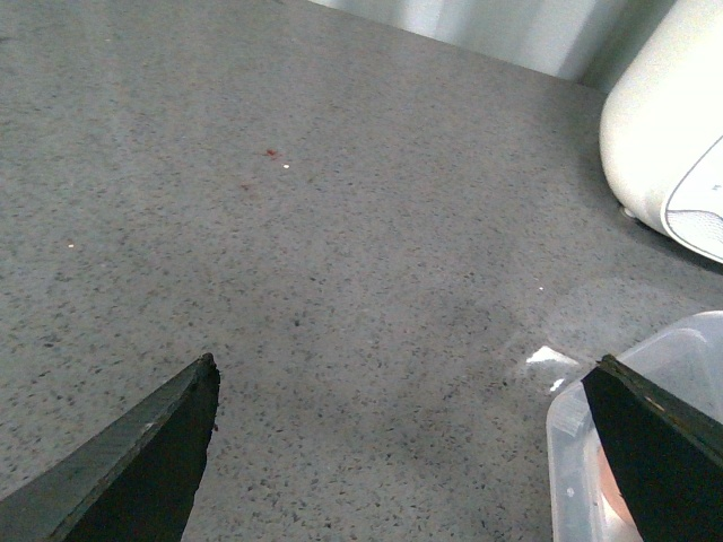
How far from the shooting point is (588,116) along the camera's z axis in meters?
0.489

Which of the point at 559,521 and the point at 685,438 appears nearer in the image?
the point at 685,438

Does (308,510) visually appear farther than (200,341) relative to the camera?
No

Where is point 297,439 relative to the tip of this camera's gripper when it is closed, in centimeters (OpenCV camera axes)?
(-4.0, 5.8, 12.1)

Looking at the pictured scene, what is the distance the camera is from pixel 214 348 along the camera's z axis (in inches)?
9.63

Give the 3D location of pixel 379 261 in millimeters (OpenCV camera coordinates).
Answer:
(12, -12, 305)

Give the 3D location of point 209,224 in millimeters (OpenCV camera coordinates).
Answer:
(-101, -36, 299)

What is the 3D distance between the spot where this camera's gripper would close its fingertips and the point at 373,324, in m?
0.171

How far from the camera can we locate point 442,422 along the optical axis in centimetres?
24.1

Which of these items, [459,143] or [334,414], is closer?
[334,414]

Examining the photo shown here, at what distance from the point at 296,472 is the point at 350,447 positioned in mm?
29

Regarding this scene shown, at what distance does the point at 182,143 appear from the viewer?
1.129 feet

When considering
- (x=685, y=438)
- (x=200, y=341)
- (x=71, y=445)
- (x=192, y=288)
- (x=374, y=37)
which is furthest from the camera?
(x=374, y=37)

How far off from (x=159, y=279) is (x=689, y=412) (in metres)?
0.258

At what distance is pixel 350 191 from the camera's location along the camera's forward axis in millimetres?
345

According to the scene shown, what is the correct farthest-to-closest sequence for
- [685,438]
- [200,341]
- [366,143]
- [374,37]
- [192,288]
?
[374,37]
[366,143]
[192,288]
[200,341]
[685,438]

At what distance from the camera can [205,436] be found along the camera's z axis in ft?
0.303

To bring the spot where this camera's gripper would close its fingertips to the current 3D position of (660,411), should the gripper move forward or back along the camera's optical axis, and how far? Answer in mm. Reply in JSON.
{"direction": "back", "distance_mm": 23}

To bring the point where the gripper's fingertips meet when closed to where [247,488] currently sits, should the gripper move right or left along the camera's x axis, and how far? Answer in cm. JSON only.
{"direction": "left", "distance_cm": 6.1}

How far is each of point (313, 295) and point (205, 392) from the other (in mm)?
187

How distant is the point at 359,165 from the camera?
36.6cm

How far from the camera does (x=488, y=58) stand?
539 mm

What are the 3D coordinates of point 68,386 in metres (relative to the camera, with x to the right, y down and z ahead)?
(-0.143, 0.053, 0.219)

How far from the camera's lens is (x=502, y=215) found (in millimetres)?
358

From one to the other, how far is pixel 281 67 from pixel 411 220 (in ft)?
0.748

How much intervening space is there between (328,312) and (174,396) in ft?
0.627

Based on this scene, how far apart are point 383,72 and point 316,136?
0.474ft
